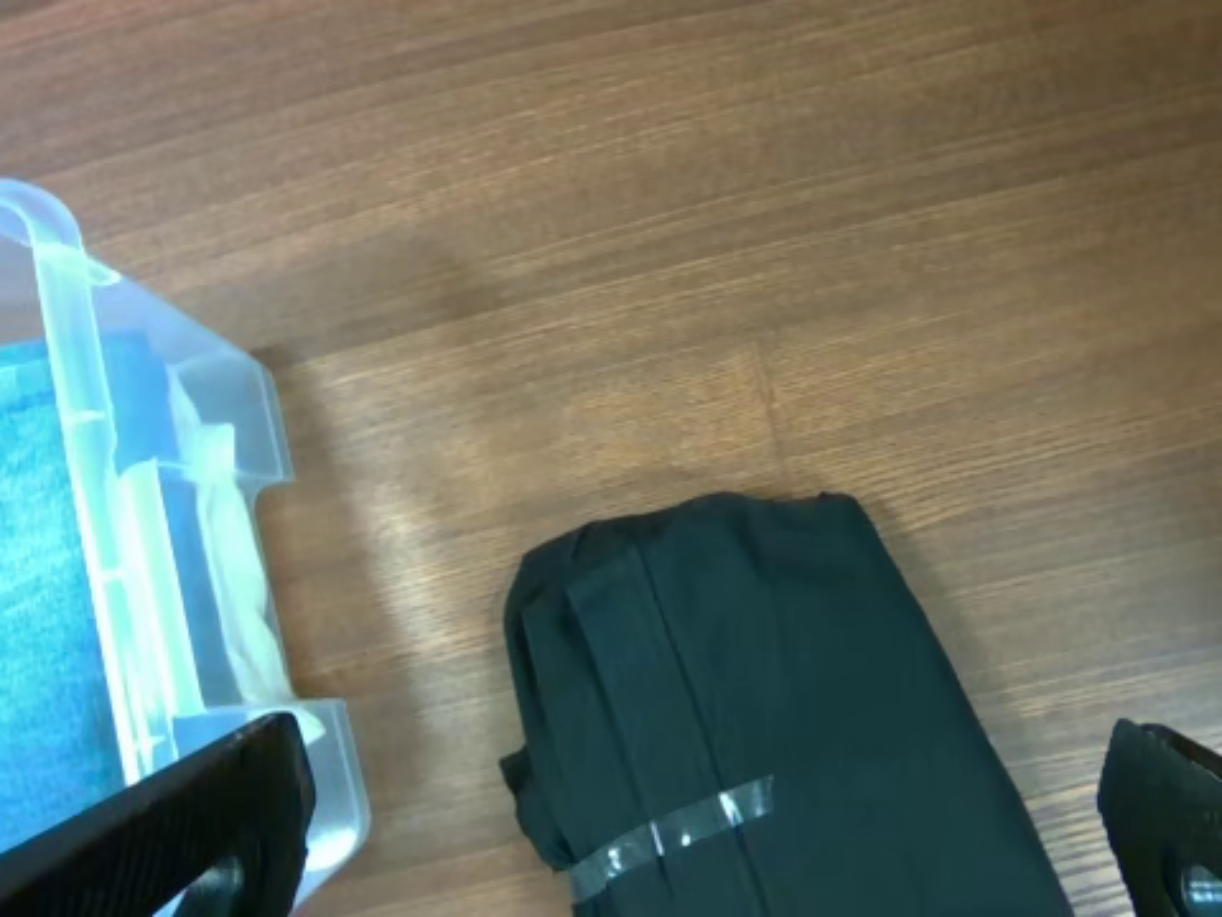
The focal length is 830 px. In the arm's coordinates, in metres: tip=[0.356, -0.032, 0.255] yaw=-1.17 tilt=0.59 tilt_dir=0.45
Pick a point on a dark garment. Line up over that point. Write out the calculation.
Dark garment: pixel (729, 661)
Going straight down, the gripper lands at: (749, 641)
Gap right in the picture ≈ -0.007 m
Gap up in the picture ≈ -0.007 m
Picture right, in the arm's axes = (cos(yaw), sin(yaw)) = (cos(-1.17), sin(-1.17)) = (0.390, -0.921)
Picture up, in the arm's axes = (-sin(yaw), cos(yaw)) = (0.921, 0.390)
Move = gap right * picture right + gap up * picture up = -0.007 * (0.390, -0.921) + (-0.007) * (0.921, 0.390) = (-0.009, 0.004) m
Goal = tip + move = (0.356, -0.032) + (-0.009, 0.004) = (0.347, -0.028) m
Distance to move = sqrt((-0.009)^2 + 0.004^2) = 0.010 m
Lined up to begin with (within 0.02 m)? 0.010 < 0.02, so yes
